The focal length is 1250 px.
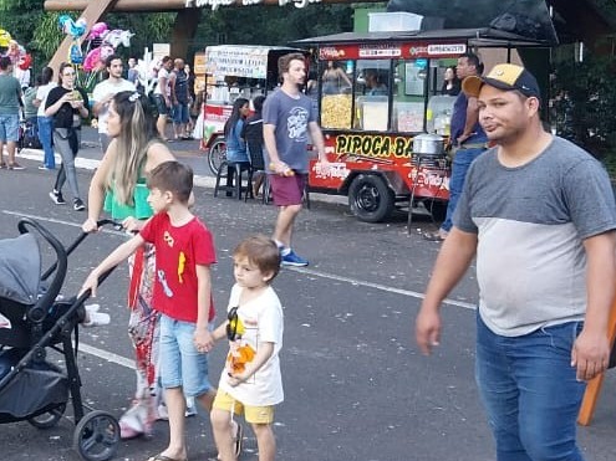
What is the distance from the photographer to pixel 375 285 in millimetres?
10334

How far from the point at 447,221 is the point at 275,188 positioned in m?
1.49

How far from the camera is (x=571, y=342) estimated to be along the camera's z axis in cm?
430

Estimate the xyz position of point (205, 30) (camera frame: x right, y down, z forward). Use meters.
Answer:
(-3.11, -6.15, 38.13)

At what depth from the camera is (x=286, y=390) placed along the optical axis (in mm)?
7202

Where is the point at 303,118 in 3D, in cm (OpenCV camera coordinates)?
(-5, -96, 1072)

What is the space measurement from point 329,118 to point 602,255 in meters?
10.4

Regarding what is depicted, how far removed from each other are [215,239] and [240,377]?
7.19 metres

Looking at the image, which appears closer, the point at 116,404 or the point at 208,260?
the point at 208,260

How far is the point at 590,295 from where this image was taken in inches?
163

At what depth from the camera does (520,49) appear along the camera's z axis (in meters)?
15.5

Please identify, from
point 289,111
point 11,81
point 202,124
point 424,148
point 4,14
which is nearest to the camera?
point 289,111

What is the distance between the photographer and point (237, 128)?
51.5 feet

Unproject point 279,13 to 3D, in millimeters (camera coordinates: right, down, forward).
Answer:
(-916, -6968, 40047)

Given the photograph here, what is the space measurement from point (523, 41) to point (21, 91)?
9260 mm

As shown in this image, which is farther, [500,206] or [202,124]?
[202,124]

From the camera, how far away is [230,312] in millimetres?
5334

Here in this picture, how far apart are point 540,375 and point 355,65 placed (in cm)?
1008

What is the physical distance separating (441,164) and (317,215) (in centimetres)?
170

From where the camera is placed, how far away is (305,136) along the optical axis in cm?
1081

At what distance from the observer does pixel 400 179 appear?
1376 cm

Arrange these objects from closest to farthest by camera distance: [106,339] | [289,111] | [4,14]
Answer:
[106,339] < [289,111] < [4,14]

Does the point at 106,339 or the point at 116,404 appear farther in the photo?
the point at 106,339
